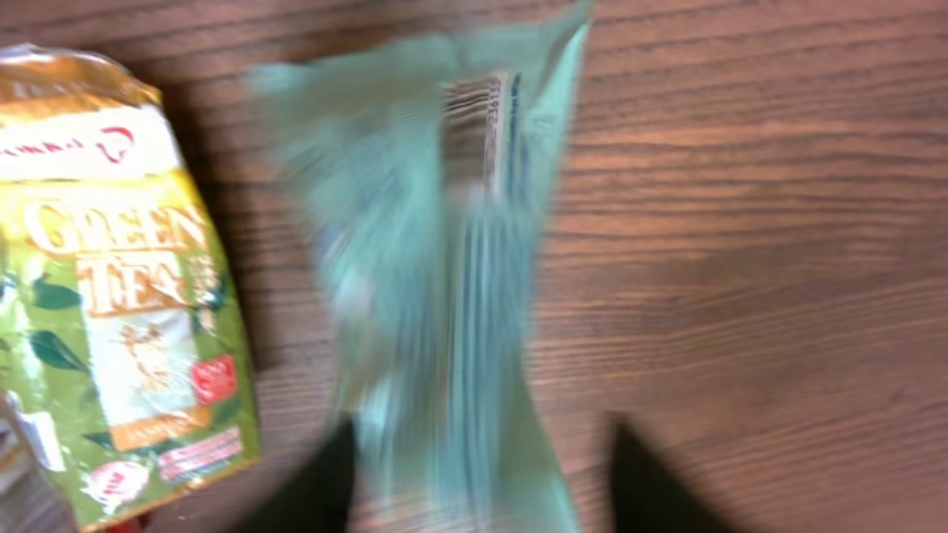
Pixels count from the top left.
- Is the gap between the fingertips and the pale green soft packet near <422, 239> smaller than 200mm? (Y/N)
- Y
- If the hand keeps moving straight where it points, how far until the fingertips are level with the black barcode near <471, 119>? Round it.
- Roughly 0.10m.
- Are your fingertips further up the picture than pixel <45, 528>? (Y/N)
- Y.
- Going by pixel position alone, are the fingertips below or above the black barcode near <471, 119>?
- Below.
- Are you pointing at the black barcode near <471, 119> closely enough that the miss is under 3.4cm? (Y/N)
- N
